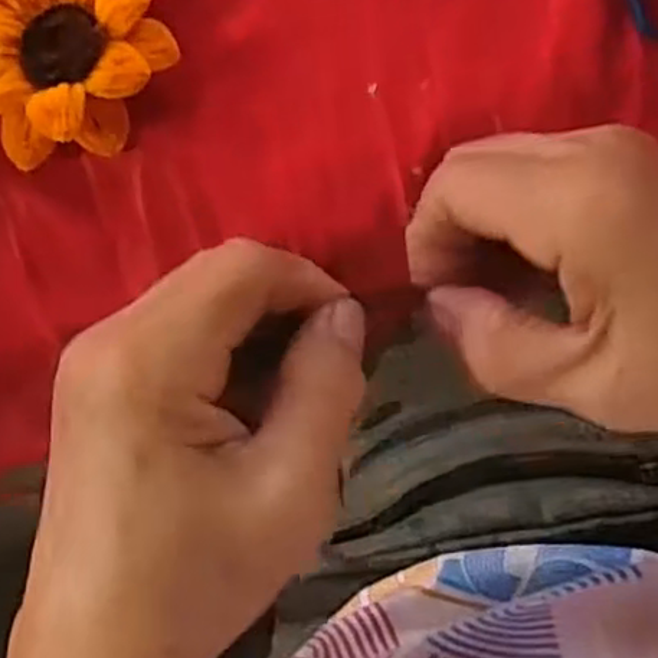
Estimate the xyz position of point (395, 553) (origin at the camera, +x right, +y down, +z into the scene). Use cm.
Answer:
(2.4, 8.4, 35.0)

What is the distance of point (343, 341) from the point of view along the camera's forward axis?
23.1cm

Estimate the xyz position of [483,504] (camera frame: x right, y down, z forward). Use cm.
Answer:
(5.8, 6.5, 35.0)

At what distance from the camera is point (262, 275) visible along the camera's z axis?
215 millimetres

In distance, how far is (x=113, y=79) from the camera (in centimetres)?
39.2

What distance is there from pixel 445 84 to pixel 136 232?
16.7 cm

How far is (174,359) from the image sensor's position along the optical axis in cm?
20.1

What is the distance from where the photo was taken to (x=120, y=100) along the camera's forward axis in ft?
1.322

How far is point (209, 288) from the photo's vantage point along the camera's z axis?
208 mm

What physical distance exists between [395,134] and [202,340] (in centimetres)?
23.6

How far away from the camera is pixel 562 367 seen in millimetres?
224

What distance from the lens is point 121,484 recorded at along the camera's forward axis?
0.198m

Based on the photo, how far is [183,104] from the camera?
0.418 meters

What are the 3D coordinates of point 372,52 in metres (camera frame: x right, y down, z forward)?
(0.020, -0.136, 0.413)

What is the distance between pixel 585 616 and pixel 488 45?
0.252 meters

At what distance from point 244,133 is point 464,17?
0.119m
